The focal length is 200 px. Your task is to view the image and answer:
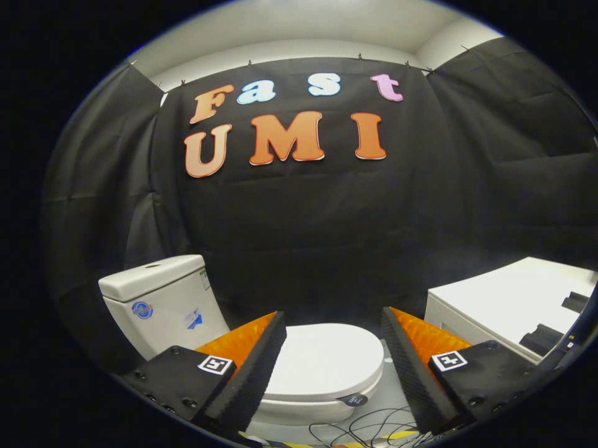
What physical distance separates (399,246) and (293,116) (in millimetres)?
1038

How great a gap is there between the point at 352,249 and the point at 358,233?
100 mm

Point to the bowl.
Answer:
[303, 412]

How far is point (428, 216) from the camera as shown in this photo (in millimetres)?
978

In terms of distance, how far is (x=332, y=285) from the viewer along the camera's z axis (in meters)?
1.051

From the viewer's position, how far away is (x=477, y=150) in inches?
31.78

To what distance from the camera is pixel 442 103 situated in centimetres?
88.6

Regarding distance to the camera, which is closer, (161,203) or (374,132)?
(374,132)

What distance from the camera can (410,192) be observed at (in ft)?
3.283

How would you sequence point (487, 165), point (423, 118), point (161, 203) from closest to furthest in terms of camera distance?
point (487, 165)
point (423, 118)
point (161, 203)

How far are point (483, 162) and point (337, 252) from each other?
43.45 inches

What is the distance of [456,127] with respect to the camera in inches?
34.28

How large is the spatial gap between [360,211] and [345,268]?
35.5cm

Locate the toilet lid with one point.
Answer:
[324, 361]

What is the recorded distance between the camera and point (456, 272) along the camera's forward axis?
0.943 metres

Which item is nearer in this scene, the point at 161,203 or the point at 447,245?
the point at 447,245

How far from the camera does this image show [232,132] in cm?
105.5

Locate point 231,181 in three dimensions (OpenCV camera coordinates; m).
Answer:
(-0.380, -0.268, 1.070)

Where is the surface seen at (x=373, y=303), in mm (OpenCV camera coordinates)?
(415, 529, 1039)
